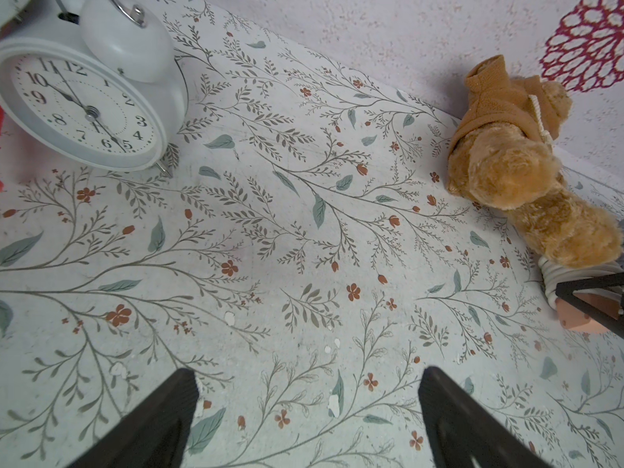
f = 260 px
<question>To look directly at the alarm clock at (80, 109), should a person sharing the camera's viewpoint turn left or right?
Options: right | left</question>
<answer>left</answer>
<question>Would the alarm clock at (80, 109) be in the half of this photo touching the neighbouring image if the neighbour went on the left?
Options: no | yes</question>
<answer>yes</answer>
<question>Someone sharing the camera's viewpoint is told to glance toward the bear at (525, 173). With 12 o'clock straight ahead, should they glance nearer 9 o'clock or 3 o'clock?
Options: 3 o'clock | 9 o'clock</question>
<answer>3 o'clock</answer>
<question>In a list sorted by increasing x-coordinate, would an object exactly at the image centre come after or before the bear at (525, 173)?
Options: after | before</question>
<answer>before</answer>
